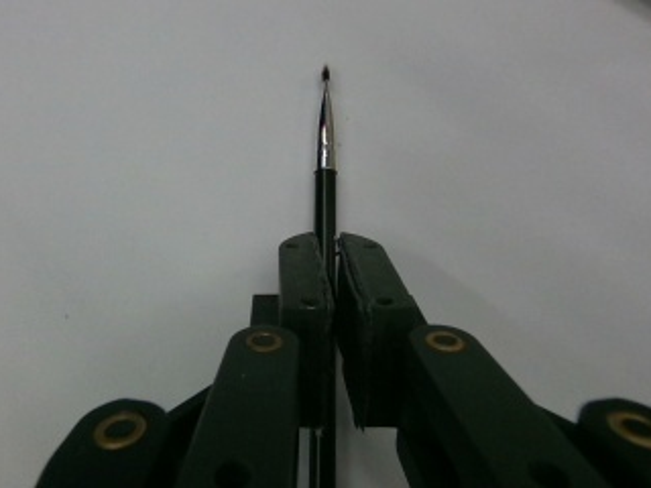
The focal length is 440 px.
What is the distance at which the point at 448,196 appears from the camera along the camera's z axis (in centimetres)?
12.4

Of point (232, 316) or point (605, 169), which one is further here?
point (605, 169)

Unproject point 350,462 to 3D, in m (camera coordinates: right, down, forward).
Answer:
(0.005, 0.045, 0.091)

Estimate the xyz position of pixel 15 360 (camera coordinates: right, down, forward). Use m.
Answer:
(-0.076, 0.029, 0.102)

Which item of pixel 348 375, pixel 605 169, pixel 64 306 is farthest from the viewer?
pixel 605 169

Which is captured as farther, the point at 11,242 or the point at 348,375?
the point at 11,242

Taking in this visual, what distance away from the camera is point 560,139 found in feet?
0.435

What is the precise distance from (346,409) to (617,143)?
0.110 metres

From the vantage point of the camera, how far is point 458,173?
127 mm

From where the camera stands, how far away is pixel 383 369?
73 mm

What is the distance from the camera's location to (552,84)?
13.9 centimetres

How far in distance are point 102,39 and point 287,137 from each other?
7.1 cm

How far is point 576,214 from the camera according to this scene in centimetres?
12.4

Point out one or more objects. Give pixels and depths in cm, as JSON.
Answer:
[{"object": "thin black paintbrush", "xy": [326, 153], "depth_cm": 12.6}]

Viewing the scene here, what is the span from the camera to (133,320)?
4.21 inches

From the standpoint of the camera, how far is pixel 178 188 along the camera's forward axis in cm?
12.0

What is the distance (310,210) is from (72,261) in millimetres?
65

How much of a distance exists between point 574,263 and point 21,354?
142 mm
